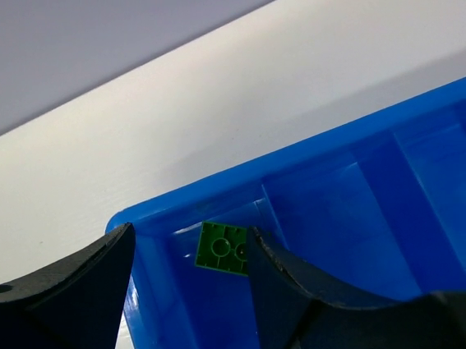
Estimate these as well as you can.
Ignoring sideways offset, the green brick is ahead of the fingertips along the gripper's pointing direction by 0.030 metres.
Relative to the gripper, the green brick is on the right.
